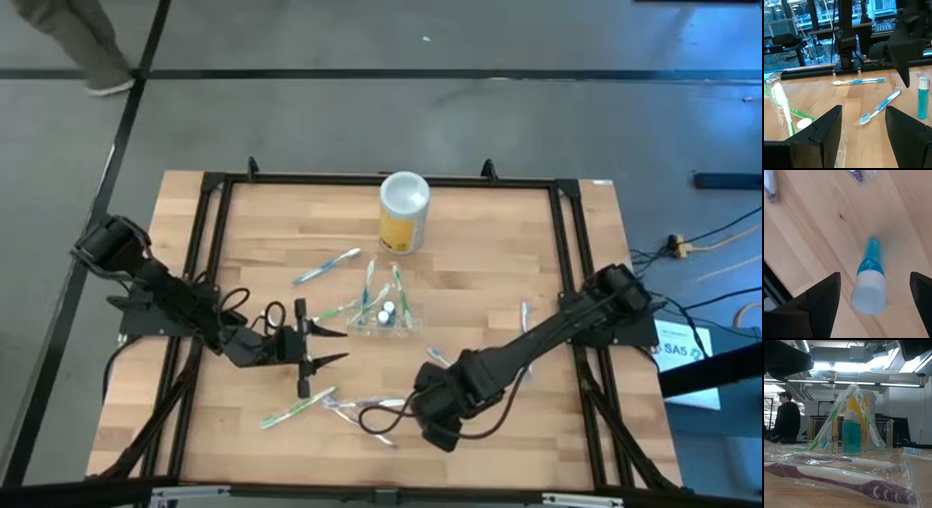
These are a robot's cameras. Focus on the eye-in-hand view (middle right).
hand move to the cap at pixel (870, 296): 0.2 inches left / 0.0 inches down / 0.8 inches back.
